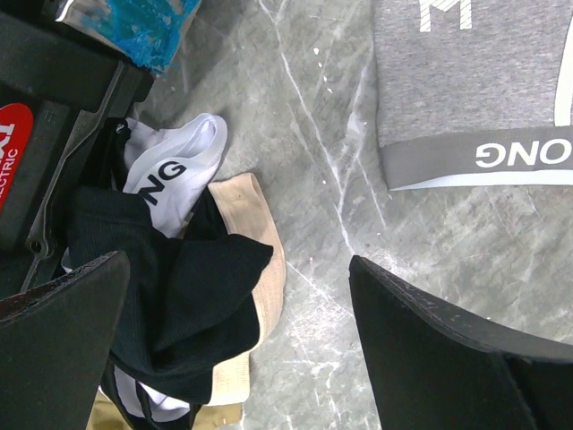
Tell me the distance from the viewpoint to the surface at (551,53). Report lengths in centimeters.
about 27.5 cm
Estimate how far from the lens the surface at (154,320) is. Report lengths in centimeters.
about 22.2 cm
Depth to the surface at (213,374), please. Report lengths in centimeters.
about 29.9 cm
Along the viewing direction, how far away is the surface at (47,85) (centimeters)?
about 15.4 cm
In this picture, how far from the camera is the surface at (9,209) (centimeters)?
about 18.7 cm
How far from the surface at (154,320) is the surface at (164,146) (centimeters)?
about 11.8 cm
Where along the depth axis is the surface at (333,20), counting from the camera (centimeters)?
about 27.9 cm
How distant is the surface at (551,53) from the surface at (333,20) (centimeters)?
about 14.8 cm
